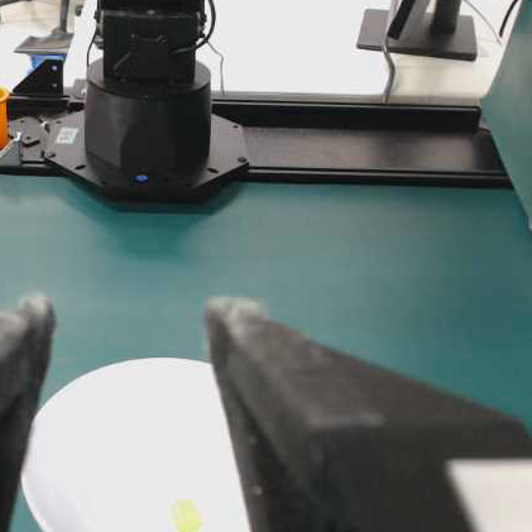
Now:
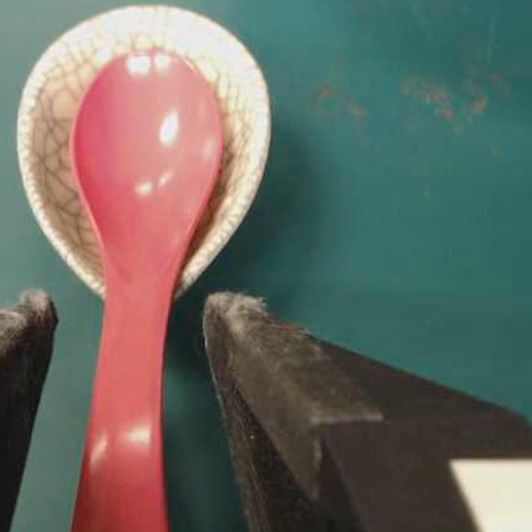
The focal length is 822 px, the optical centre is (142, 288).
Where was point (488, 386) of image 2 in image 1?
out of view
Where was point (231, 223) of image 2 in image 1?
out of view
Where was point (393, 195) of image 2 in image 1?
out of view
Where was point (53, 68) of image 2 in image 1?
out of view
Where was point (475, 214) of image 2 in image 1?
out of view
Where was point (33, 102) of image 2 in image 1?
out of view
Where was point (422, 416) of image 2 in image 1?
on the gripper
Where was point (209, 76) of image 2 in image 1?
out of view
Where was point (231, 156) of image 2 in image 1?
out of view
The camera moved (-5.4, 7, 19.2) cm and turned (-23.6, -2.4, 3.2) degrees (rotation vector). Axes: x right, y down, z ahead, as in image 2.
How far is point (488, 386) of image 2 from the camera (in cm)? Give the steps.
In image 1: out of view, so can't triangulate
Estimated depth ≈ 19.8 cm
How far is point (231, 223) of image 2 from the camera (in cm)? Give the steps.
In image 1: out of view, so can't triangulate
Estimated depth ≈ 18.7 cm
